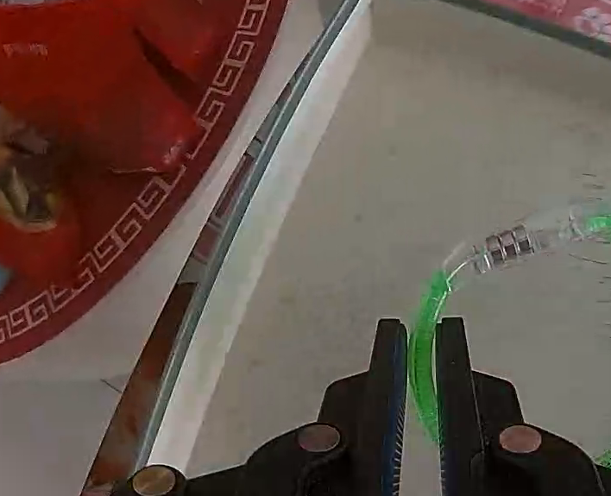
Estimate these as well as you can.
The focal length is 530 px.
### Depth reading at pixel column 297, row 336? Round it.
17 cm

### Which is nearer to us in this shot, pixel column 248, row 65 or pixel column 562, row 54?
pixel column 562, row 54

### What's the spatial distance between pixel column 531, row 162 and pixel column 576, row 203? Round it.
2 cm

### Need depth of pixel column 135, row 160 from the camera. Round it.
39 cm

